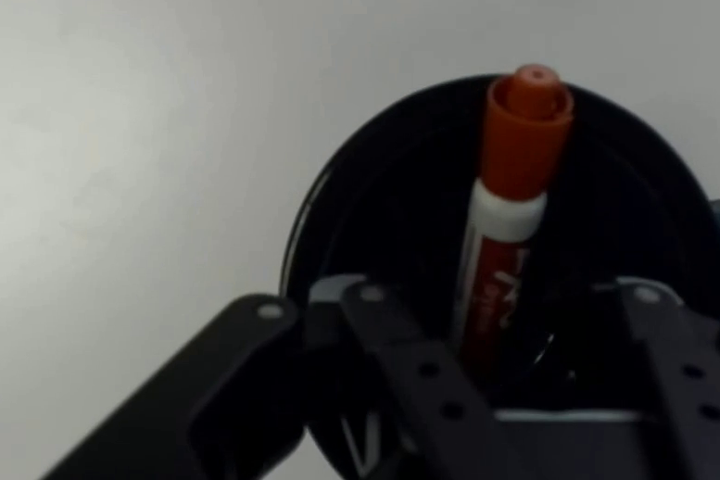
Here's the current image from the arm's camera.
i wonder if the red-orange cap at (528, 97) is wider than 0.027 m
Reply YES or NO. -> NO
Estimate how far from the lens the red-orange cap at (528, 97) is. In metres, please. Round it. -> About 0.14 m
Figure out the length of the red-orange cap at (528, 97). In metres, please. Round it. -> About 0.03 m
